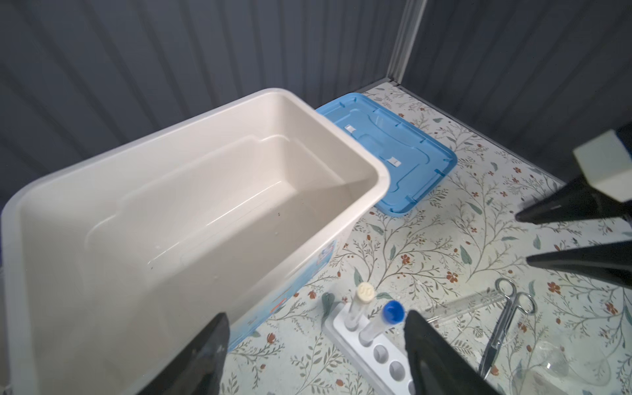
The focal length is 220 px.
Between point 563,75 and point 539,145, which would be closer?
point 563,75

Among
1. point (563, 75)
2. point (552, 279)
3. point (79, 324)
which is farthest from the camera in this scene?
point (563, 75)

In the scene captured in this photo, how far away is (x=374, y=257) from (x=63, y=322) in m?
0.361

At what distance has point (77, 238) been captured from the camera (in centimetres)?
25.0

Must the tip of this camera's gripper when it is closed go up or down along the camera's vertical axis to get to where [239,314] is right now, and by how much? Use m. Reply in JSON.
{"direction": "down", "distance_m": 0.030}

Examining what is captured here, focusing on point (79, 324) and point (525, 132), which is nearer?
point (79, 324)

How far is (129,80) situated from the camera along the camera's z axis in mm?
344

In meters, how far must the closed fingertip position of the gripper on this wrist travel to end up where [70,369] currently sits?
0.199

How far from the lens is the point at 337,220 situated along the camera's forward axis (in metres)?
0.212

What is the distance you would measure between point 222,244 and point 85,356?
8.03 inches

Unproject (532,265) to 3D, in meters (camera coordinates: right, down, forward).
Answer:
(0.214, 0.063, 0.219)

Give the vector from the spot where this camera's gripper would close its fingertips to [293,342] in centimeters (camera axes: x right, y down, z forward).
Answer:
(-3.0, 13.4, 20.8)

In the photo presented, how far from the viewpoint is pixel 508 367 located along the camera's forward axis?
0.295m

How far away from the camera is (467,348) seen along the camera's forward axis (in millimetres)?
306

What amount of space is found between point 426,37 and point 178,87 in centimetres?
66.5

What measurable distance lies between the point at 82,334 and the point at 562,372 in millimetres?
547

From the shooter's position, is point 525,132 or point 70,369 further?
point 525,132

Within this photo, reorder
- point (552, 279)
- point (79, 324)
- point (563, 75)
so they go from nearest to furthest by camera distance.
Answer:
1. point (79, 324)
2. point (552, 279)
3. point (563, 75)

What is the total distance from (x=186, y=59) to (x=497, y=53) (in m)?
0.685

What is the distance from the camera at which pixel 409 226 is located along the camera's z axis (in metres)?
0.413

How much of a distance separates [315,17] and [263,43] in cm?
13.2

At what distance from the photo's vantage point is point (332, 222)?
8.32 inches

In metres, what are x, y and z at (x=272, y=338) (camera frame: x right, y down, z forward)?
(-0.060, 0.181, 0.303)

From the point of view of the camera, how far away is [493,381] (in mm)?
287

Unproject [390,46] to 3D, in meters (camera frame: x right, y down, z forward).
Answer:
(0.229, -0.434, 0.681)

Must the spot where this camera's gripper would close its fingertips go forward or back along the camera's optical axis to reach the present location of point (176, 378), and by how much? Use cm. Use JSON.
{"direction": "back", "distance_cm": 3.2}

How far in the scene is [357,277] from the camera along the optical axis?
1.167ft
